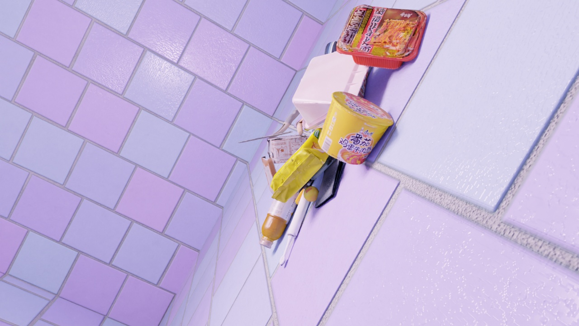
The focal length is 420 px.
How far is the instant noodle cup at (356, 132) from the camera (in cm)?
86.8
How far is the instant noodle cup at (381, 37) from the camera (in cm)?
98.4
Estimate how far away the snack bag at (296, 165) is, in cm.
107.7
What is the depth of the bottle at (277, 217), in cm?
121.4
